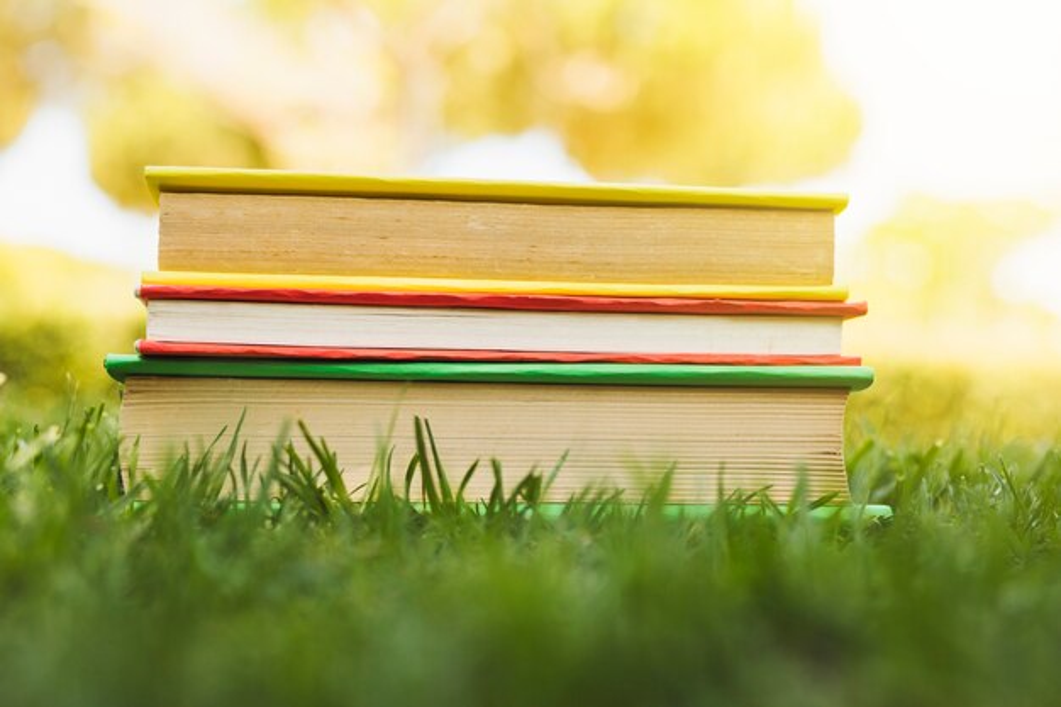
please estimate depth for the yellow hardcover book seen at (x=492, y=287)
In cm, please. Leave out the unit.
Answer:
44.8
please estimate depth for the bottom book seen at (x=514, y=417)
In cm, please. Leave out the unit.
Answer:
45.1
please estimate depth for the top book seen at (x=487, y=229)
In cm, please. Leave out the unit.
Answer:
45.2
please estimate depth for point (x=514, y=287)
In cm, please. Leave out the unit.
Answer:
44.9
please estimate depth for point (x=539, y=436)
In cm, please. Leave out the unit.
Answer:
45.2
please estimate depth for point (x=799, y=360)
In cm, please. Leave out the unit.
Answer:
45.4
